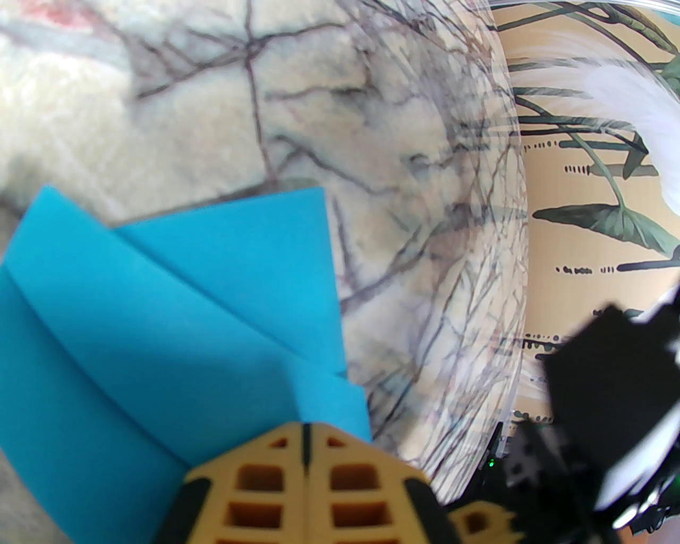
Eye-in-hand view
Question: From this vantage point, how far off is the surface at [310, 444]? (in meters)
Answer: 0.076 meters

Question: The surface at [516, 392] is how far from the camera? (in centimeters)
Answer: 62.0 centimeters

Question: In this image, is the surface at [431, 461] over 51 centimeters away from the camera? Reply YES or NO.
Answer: NO

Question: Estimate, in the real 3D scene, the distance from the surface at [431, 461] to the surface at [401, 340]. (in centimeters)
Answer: 13.0 centimeters

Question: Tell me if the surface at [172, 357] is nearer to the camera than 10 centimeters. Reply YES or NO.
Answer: YES

